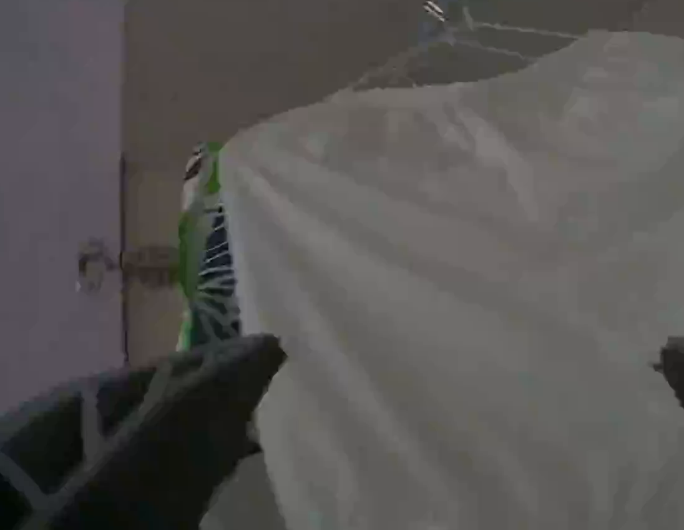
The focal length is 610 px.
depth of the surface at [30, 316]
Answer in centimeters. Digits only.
64
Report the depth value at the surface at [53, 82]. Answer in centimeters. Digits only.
75
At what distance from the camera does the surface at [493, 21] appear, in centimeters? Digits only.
55
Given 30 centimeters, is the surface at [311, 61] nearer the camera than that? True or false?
False
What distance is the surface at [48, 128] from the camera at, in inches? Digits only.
28
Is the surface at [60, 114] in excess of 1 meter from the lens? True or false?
False
